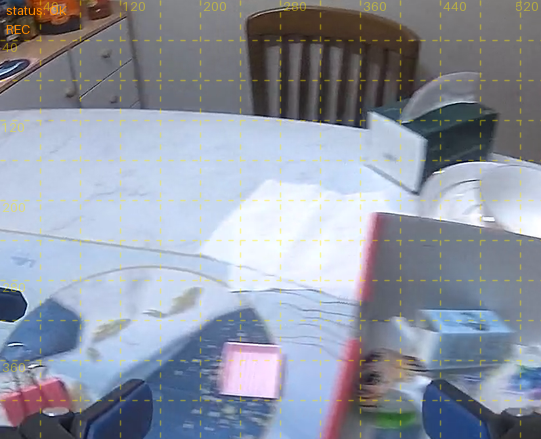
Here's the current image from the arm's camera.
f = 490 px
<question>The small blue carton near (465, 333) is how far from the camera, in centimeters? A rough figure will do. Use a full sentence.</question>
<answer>The small blue carton near (465, 333) has a depth from the camera of 31cm.</answer>
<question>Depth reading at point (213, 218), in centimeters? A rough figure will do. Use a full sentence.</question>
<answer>The distance from the camera to point (213, 218) is 51cm.</answer>
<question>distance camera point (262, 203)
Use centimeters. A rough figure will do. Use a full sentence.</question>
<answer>The photo places point (262, 203) at a depth of 52cm.</answer>
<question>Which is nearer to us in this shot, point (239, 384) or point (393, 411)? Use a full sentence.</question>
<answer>Of point (239, 384) and point (393, 411), the lower depth value goes to point (393, 411).</answer>
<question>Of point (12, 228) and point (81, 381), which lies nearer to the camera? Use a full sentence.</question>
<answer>Between point (81, 381) and point (12, 228), the nearer to the camera turns out to be point (81, 381).</answer>
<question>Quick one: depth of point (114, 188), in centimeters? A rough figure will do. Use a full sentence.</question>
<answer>In camera coordinates, point (114, 188) has a depth of 56cm.</answer>
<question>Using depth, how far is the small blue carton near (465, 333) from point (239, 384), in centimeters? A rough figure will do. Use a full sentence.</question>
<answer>The distance of the small blue carton near (465, 333) from point (239, 384) is about 17cm.</answer>
